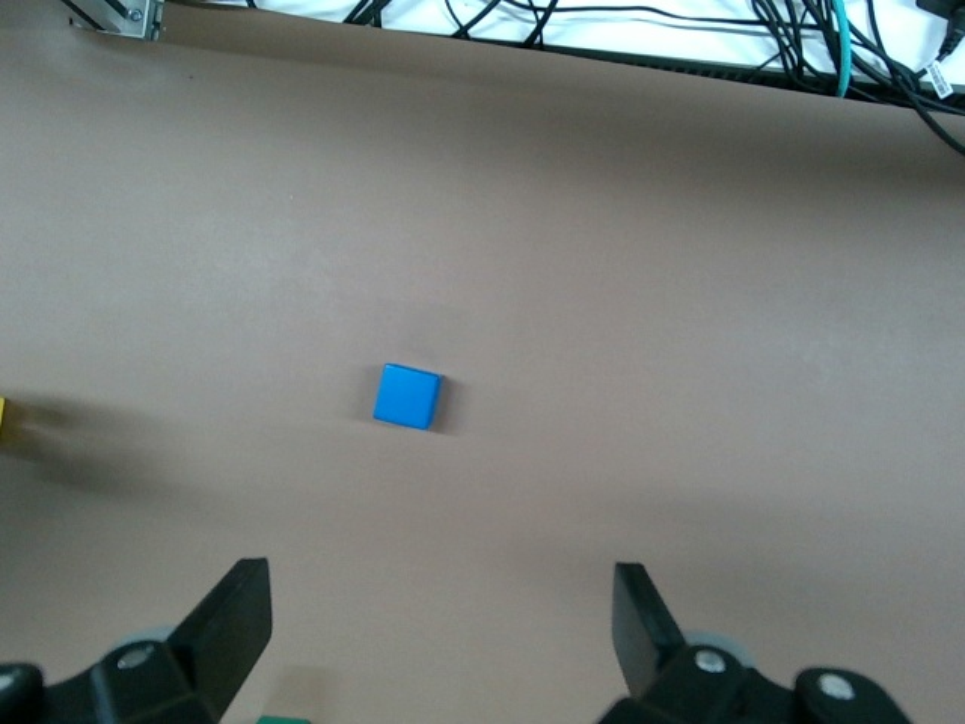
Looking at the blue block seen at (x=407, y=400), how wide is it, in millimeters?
Roughly 51 millimeters
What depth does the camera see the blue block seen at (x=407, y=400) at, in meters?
Roughly 0.512 meters
